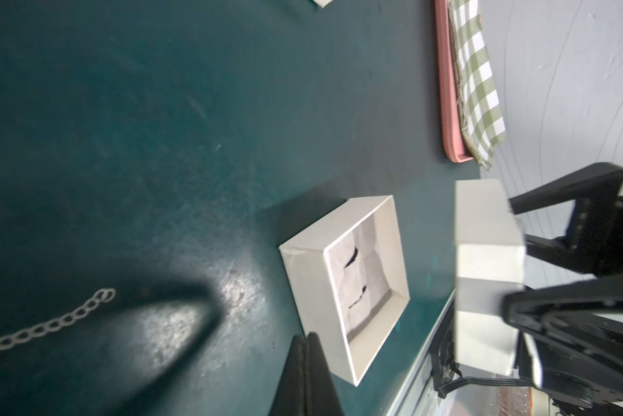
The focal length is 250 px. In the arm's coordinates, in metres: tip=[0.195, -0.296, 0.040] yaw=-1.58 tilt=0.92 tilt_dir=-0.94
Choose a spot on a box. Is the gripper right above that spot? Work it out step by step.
Box: at (352, 316)
Where the gripper would land: (256, 327)
Gap right in the picture ≈ 0.072 m
Gap up in the picture ≈ -0.013 m, after correcting for the viewing angle (in raw pixels, the point is above the landing spot)
Picture right, in the arm's axes = (cos(yaw), sin(yaw)) = (cos(-1.58), sin(-1.58)) = (-0.009, -1.000)
Picture up, in the arm's axes = (-sin(yaw), cos(yaw)) = (1.000, -0.009)
Move = gap right × picture right + gap up × picture up = 0.072 × (-0.009, -1.000) + (-0.013) × (1.000, -0.009) = (-0.014, -0.072) m
New position = tip + move = (0.195, -0.296) + (-0.014, -0.072) = (0.181, -0.368) m
Length of the move = √((-0.014)² + (-0.072)²) = 0.073 m
Lined up (within 0.02 m)? 0.073 ≥ 0.02, so no
